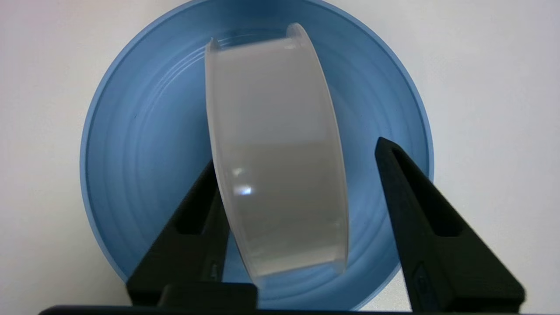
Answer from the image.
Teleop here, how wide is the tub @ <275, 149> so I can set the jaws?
about 41 mm

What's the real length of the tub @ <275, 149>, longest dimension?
about 86 mm

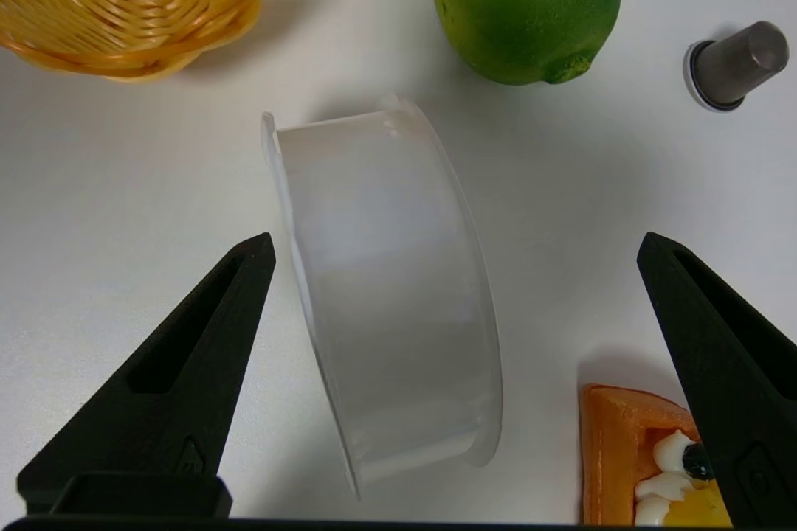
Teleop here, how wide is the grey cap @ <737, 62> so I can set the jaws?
about 28 mm

